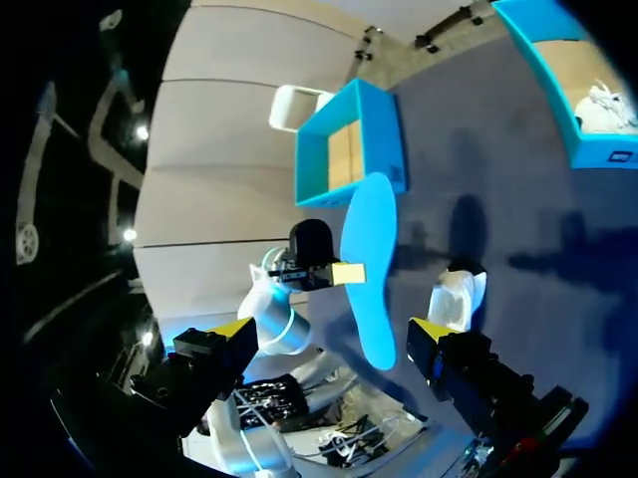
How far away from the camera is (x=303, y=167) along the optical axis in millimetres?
732

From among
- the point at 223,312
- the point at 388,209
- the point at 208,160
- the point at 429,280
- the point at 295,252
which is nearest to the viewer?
the point at 388,209

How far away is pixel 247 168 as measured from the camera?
1711 millimetres

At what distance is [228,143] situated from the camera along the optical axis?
1.534m

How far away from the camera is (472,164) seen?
34.0 centimetres

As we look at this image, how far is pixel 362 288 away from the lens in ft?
0.810

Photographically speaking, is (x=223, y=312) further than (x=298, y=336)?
Yes

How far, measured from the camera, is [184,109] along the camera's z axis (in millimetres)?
1162

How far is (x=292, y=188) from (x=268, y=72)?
118.1 cm

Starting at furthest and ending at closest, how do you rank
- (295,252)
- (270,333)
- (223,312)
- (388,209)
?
1. (223,312)
2. (270,333)
3. (295,252)
4. (388,209)

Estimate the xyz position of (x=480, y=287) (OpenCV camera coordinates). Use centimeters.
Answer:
(28.7, 8.2, 32.8)

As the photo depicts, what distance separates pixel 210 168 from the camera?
4.994ft

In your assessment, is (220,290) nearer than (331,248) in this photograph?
No

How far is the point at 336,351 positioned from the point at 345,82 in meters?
2.355

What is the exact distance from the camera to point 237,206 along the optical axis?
1.572 meters

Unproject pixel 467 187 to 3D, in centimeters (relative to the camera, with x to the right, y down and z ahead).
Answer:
(27.7, -11.9, 35.9)

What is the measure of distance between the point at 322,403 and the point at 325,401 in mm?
30

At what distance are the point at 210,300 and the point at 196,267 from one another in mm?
394

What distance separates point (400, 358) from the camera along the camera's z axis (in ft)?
1.727

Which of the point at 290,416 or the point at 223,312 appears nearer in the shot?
the point at 290,416

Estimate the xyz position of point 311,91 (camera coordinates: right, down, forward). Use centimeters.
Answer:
(-19.0, -136.9, 149.3)

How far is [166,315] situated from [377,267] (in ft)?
6.926

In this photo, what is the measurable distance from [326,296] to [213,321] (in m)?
1.497
